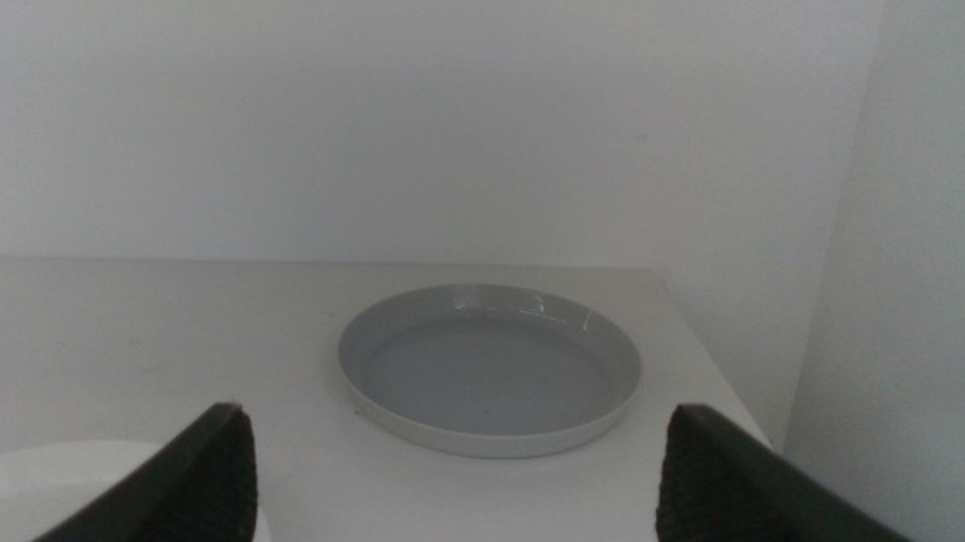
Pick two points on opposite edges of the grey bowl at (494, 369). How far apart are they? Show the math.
Physical span ~ 18.2 cm
Edge pixels: (343, 370), (639, 370)
Span in the image = 639 - 343 = 296 px
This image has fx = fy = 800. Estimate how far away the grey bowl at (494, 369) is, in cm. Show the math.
Distance from the camera = focal length * physical span / span in the image = 800 * 18.2 / 296 = 49.2 cm
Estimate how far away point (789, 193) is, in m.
0.63
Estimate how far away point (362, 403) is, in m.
0.45
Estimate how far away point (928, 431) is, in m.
0.53
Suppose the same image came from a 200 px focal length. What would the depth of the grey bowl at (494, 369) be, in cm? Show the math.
Distance from the camera = focal length * physical span / span in the image = 200 * 18.2 / 296 = 12.3 cm
